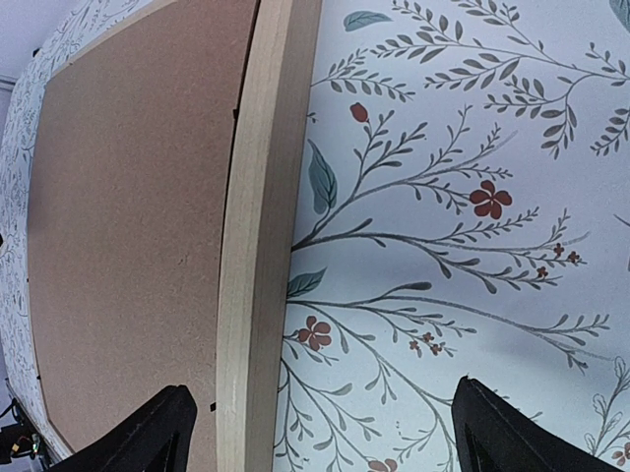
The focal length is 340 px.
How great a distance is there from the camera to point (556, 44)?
0.095 meters

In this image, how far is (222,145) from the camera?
0.137 metres

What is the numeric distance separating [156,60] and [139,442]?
190 millimetres

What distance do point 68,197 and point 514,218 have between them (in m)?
0.285

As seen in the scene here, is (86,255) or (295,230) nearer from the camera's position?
(295,230)

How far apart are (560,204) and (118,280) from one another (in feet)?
0.716

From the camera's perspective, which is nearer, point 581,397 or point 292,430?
point 581,397

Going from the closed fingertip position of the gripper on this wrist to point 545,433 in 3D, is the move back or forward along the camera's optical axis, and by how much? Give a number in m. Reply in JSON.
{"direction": "back", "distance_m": 0.038}

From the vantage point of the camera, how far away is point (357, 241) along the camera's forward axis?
0.134 meters

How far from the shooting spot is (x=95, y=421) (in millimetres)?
196

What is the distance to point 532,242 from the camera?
0.103m

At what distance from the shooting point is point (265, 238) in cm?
12.6

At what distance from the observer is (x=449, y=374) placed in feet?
0.379

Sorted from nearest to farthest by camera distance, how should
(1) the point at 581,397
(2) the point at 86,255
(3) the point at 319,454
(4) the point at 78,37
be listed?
(1) the point at 581,397
(3) the point at 319,454
(2) the point at 86,255
(4) the point at 78,37

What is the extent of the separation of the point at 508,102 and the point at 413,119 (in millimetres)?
39

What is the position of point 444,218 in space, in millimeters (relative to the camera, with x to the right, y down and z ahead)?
(47, -6, 118)

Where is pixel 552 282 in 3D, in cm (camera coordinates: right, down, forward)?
(8.5, 1.7, 9.9)

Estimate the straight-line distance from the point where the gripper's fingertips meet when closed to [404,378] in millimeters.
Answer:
46

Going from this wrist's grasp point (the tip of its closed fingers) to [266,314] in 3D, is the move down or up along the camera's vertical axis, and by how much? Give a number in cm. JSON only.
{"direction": "up", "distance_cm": 2.0}

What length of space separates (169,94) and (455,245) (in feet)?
0.506

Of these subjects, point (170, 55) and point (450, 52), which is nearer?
point (450, 52)

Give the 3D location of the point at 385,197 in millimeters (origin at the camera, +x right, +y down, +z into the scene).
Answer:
(27, -15, 129)

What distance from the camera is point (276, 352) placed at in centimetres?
14.5

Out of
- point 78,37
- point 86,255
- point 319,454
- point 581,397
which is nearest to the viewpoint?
point 581,397

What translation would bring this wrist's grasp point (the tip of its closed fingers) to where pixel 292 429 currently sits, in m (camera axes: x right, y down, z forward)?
(-0.013, 0.044, 0.053)

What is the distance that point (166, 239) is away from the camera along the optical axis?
0.150m

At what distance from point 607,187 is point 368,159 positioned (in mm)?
96
